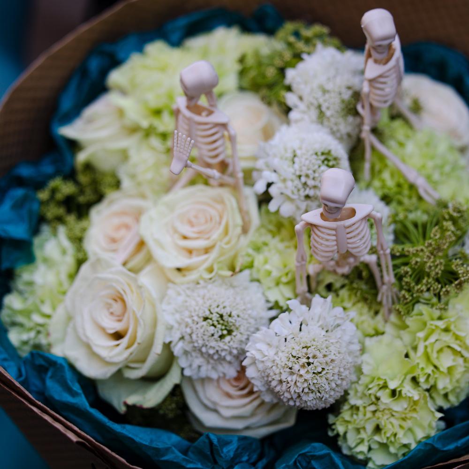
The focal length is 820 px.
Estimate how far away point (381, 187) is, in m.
0.424
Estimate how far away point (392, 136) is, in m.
0.438
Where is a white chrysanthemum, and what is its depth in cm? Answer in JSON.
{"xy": [305, 355], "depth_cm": 35.9}
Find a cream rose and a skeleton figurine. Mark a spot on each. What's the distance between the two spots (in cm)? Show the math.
Cream rose: pixel (112, 322), depth ≈ 39.5 cm
Skeleton figurine: pixel (385, 91), depth ≈ 38.6 cm
Difference across the image ≈ 17.1 cm
Depth difference = 39.5 - 38.6 = 0.9 cm
Total distance = √(difference across the image² + depth difference²) = √(17.1² + 0.9²) = 17.1 cm
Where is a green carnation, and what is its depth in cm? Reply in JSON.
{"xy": [272, 256], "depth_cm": 40.4}
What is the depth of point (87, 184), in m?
0.477
